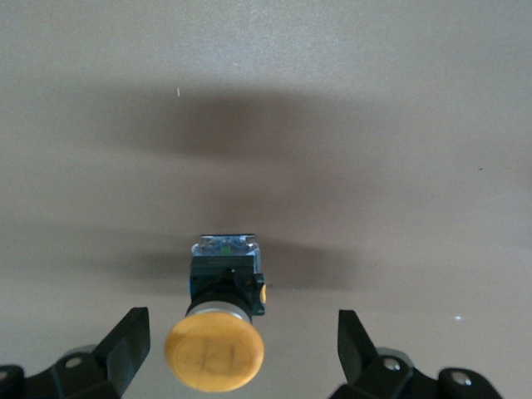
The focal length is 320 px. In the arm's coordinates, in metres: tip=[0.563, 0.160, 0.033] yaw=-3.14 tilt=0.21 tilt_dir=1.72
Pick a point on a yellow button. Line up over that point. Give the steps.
Yellow button: at (214, 353)
Spot straight below the gripper: (246, 317)
Gap right in the picture ≈ -0.011 m
Gap up in the picture ≈ 0.015 m, ignoring height (the point only appears below the landing spot because of the viewpoint)
Picture right, in the arm's axes = (cos(yaw), sin(yaw)) = (cos(-3.14), sin(-3.14)) = (-1.000, -0.002)
Picture up, in the arm's axes = (-sin(yaw), cos(yaw)) = (0.002, -1.000)
Move = gap right * picture right + gap up * picture up = -0.011 * (-1.000, -0.002) + 0.015 * (0.002, -1.000) = (0.011, -0.015) m
Target = tip + move = (0.563, 0.160) + (0.011, -0.015) = (0.574, 0.145) m
Length of the move = sqrt(0.011^2 + (-0.015)^2) = 0.019 m
Lined up to begin with (within 0.02 m)? 0.019 < 0.02, so yes
